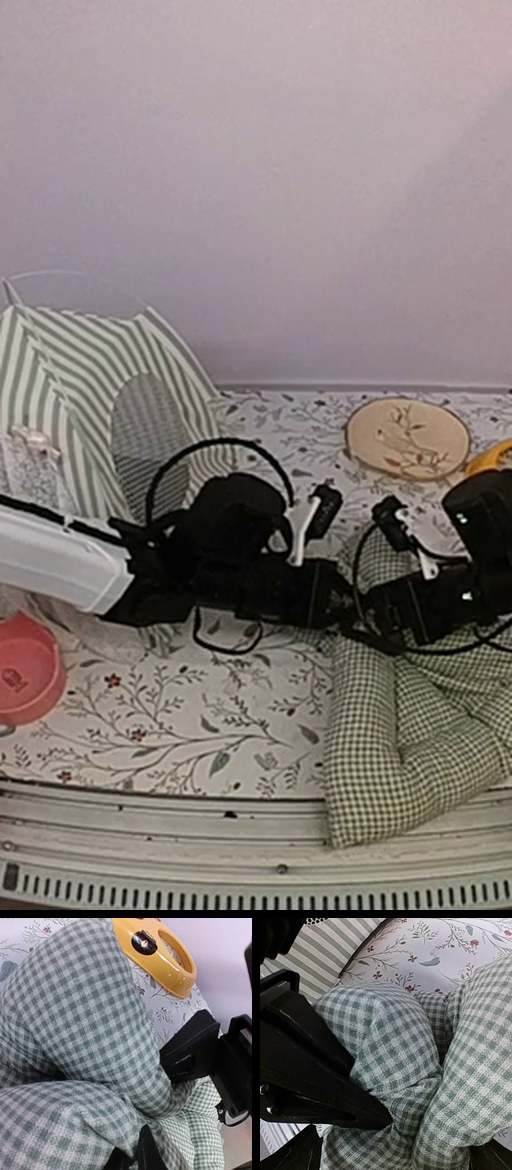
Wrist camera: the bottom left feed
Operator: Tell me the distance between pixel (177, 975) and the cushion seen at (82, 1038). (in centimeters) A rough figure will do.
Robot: Approx. 30 cm.
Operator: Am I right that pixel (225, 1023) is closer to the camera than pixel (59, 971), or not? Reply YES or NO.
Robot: NO.
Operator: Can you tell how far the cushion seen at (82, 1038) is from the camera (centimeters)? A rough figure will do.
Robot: Approx. 9 cm.
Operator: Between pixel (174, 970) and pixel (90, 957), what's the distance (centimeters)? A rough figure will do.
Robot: Approx. 29 cm.
